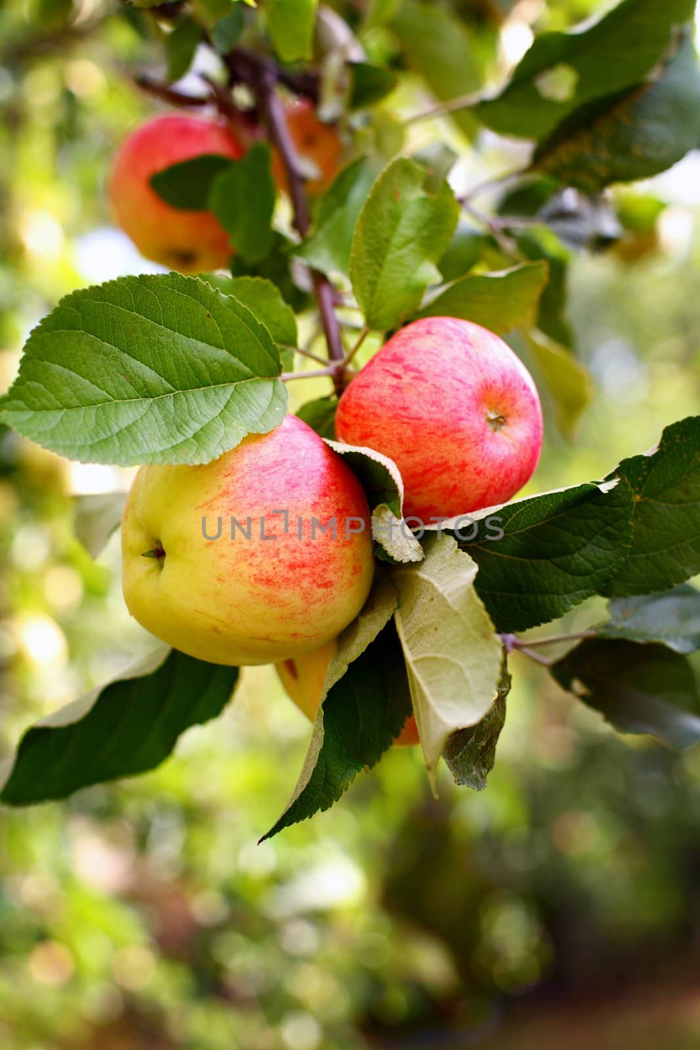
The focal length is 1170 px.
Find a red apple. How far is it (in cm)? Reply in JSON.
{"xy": [248, 548], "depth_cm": 35.0}
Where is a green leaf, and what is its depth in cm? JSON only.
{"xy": [446, 644], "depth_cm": 32.1}
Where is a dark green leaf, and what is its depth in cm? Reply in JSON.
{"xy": [353, 726], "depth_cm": 35.9}
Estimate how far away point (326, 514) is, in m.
0.356
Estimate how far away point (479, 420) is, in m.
0.377
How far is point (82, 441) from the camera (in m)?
0.337
